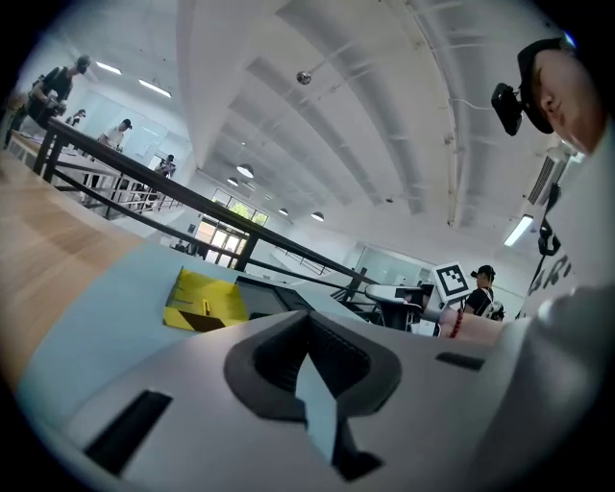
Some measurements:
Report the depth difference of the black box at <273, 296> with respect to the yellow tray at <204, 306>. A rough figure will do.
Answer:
It's 0.2 meters farther away.
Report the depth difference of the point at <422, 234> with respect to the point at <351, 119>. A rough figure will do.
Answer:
It's 2.0 meters farther away.
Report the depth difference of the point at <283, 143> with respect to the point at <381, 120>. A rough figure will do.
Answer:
It's 2.0 meters farther away.
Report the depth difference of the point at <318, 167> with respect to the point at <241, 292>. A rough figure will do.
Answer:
It's 4.5 meters farther away.
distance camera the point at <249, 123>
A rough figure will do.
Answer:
Around 3.6 meters.
